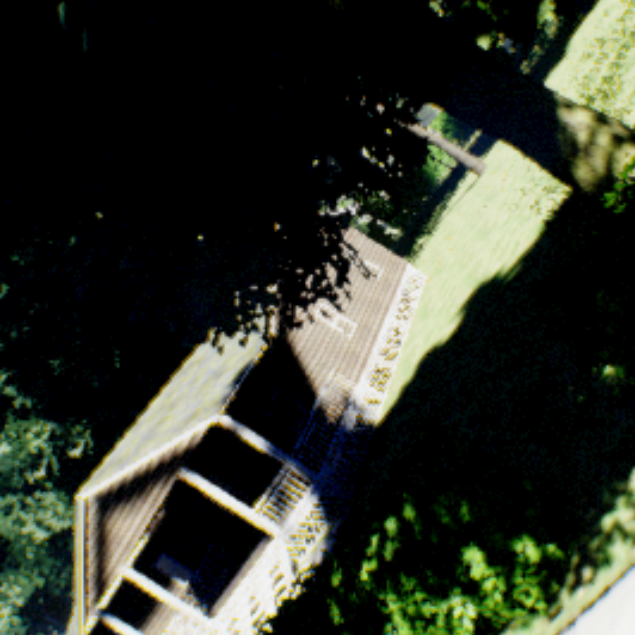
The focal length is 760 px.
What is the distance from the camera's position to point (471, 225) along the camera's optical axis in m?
31.0

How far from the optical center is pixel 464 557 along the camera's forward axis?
27.6 ft

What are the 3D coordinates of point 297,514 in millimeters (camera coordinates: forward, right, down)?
(22721, -530, 5450)

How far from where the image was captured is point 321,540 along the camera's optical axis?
75.0ft

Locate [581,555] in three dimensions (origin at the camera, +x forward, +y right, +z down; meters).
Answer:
(8.57, 2.88, 2.51)

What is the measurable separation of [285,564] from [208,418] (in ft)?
16.9

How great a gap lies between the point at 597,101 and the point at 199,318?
16092 millimetres

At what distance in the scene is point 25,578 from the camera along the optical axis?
78022mm

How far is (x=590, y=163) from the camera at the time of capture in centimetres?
776

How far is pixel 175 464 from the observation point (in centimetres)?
2327

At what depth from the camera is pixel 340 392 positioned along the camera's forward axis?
84.0 feet

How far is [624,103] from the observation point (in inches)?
708

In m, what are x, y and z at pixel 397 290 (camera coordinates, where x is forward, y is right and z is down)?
(32.25, 3.43, -1.36)

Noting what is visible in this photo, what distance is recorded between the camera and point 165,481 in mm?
23683

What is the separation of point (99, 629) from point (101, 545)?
12.4 metres
